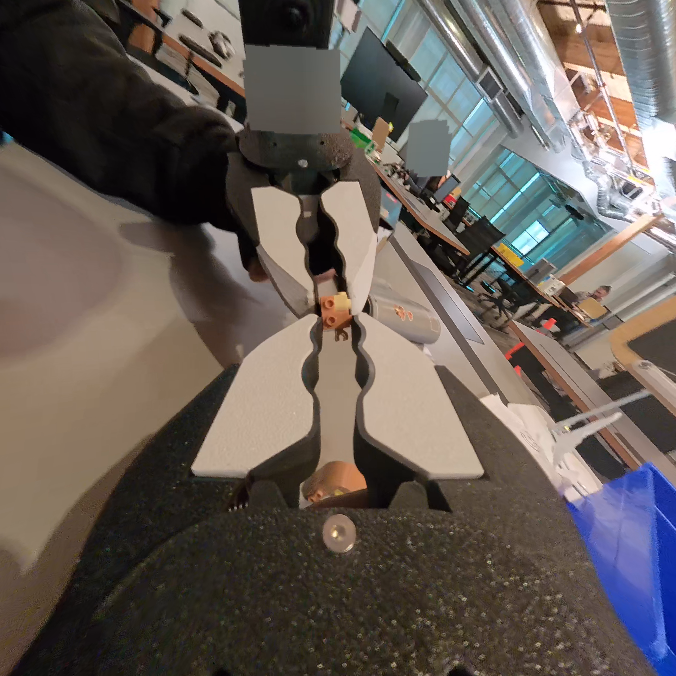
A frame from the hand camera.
Question: Please report the distance between the lens and point (393, 245).
Answer: 27.0 in

Question: Please report the distance between the lens and point (581, 398).
Answer: 52.7 in

Question: Please report the distance between the lens and point (124, 39).
Answer: 53.5 in

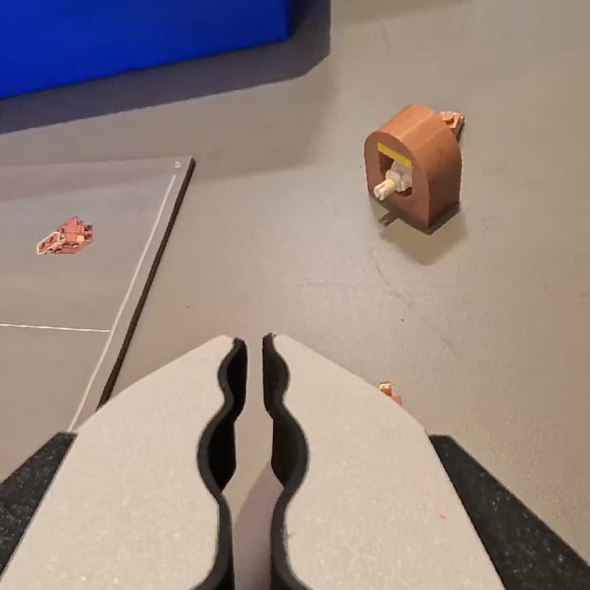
Question: Please report the distance between the lens and point (453, 326).
Answer: 7.5 in

Question: Please report the distance between the lens and point (576, 127).
Answer: 9.2 in

Question: Please report the distance between the lens and point (115, 165).
Answer: 10.8 in

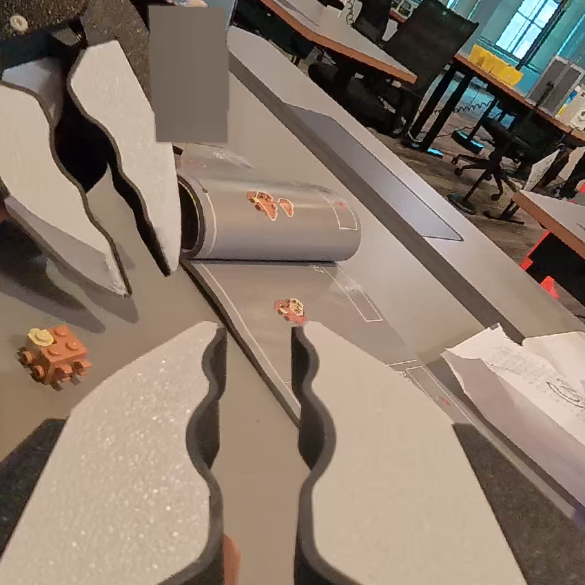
Question: Please report the distance between the lens and point (396, 468).
Answer: 3.3 in

Question: Please report the distance between the lens and point (286, 442).
Answer: 9.4 in

Question: Please report the distance between the lens and point (221, 198).
Answer: 12.3 in

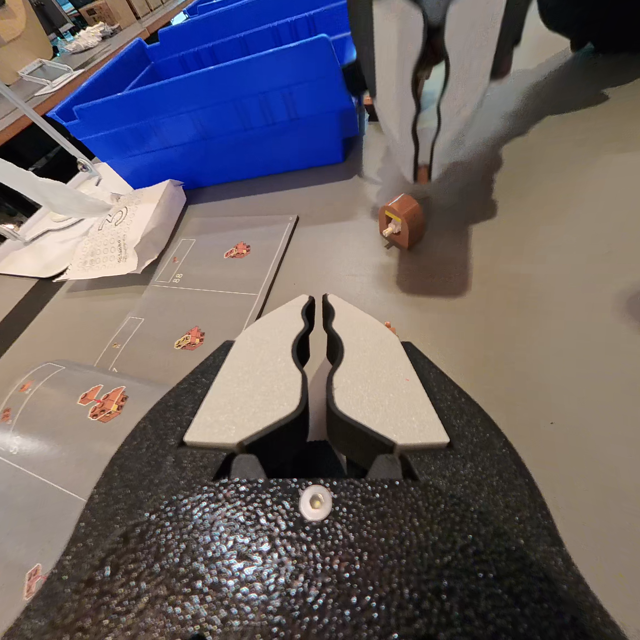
Question: Please report the distance between the lens and point (279, 594).
Answer: 1.5 in

Question: Please report the distance between the lens and point (283, 240).
Answer: 9.6 in

Question: Please report the distance between the lens and point (580, 426).
Answer: 5.2 in

